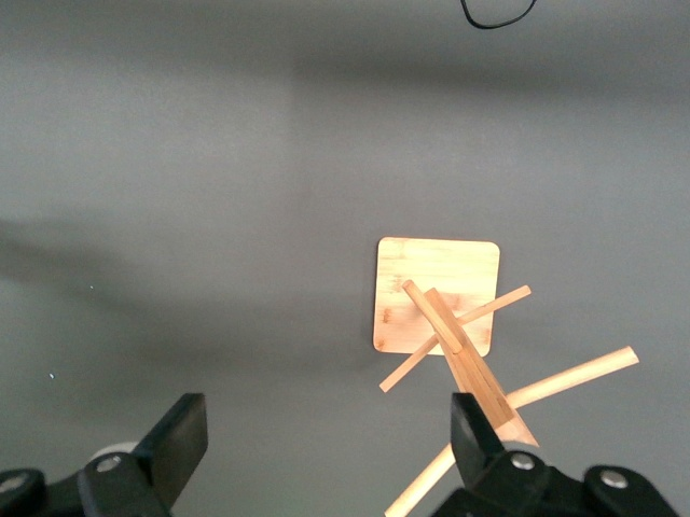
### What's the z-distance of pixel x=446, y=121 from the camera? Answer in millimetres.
545 millimetres.

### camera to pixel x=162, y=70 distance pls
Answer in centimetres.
55.0 centimetres.

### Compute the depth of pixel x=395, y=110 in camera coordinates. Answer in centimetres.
54.6 centimetres.

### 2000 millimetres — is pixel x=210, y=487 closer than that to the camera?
Yes.

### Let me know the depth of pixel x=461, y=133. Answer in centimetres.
54.7 centimetres.

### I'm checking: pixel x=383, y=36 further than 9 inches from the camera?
Yes.

